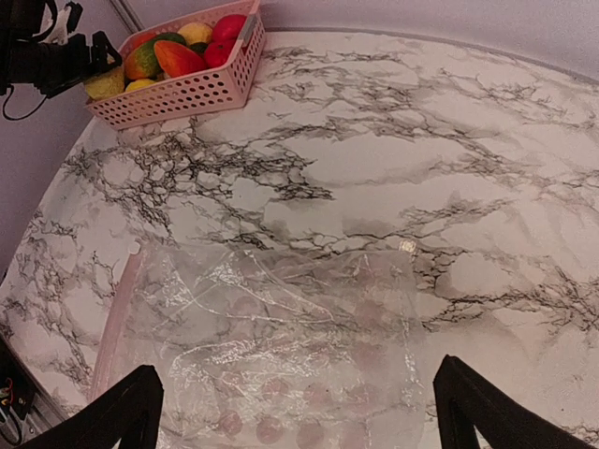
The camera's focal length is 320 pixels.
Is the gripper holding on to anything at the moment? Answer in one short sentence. No, the gripper doesn't appear to be holding anything.
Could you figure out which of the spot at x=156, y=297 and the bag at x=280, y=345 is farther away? spot at x=156, y=297
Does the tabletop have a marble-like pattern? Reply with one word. Yes
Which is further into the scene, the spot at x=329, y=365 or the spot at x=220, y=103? spot at x=220, y=103
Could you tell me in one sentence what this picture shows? A sheer, see-through sheet or bag with pinkish dots lies flat on a white marble-patterned table, with a pink basket of colourful fruit at the upper left and dark gripper fingers at the bottom.
